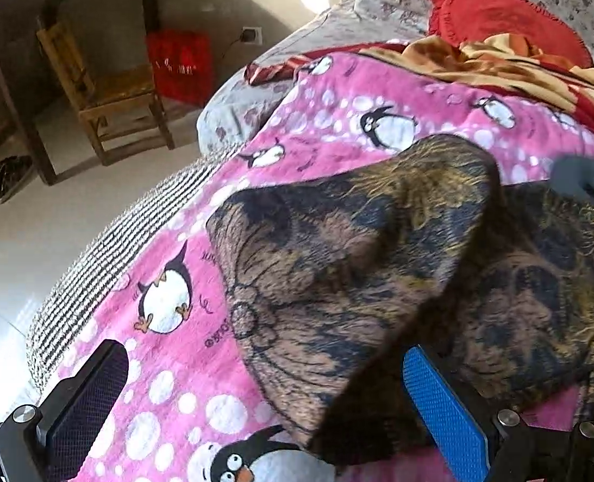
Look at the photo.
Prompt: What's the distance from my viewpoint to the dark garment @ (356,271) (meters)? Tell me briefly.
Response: From the viewpoint of this photo, the dark garment @ (356,271) is 0.149 m away.

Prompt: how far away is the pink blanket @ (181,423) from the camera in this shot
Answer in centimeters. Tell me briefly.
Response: Along the camera's viewing axis, the pink blanket @ (181,423) is 11.9 cm out.

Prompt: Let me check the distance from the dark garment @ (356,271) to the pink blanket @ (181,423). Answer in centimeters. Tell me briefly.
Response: The dark garment @ (356,271) and the pink blanket @ (181,423) are 10.1 cm apart.

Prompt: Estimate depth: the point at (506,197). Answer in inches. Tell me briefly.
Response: In this image, the depth of the point at (506,197) is roughly 8.2 in.

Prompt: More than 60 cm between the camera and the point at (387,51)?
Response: No.

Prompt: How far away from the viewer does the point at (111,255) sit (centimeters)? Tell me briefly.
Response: The distance from the camera to the point at (111,255) is 20.8 cm.

